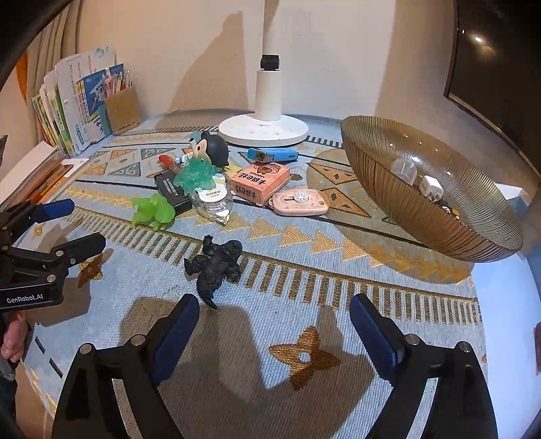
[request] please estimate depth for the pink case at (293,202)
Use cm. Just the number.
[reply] 19.5
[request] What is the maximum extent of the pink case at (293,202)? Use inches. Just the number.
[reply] 2.2
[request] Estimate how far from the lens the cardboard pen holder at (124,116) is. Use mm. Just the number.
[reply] 369
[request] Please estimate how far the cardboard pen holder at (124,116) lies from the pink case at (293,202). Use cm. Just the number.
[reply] 52.3
